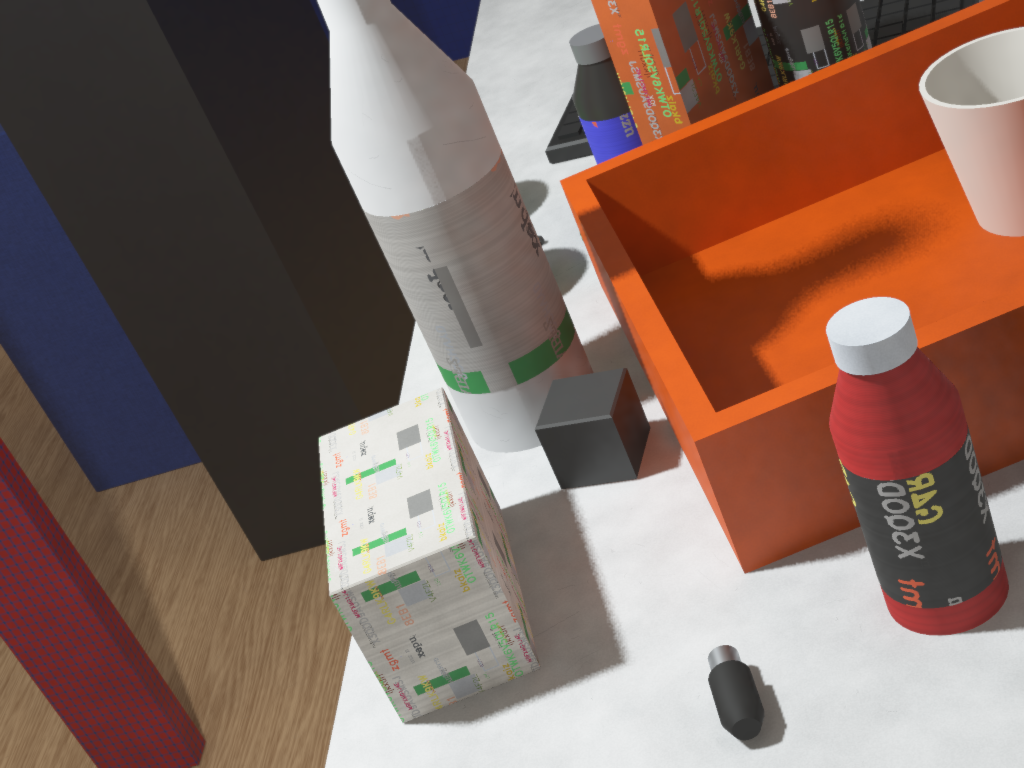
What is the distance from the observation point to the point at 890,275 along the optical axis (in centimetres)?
81.2

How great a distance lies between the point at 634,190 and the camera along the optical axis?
0.884m

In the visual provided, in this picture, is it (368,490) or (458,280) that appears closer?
(368,490)

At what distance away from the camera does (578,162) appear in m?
1.087

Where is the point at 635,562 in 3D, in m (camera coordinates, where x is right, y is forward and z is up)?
(0.057, 0.700, -0.082)

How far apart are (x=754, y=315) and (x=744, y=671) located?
0.279 metres

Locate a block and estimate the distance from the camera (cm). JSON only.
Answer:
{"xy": [593, 429], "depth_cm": 73.8}

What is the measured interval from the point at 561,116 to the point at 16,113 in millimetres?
1195

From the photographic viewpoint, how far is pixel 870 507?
571mm

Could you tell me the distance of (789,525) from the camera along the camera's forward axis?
0.657m

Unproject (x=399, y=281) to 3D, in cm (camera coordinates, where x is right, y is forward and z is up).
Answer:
(-5.7, 77.7, 5.2)

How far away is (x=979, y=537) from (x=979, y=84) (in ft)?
1.099

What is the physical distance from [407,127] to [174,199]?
152.1 centimetres

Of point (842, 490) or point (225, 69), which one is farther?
point (225, 69)

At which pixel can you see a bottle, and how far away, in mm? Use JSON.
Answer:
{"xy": [912, 474], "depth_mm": 552}

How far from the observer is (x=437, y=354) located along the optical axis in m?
0.794

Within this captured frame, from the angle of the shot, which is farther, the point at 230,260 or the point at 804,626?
the point at 230,260

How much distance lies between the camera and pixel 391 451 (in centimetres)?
70.2

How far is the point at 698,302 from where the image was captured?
862mm
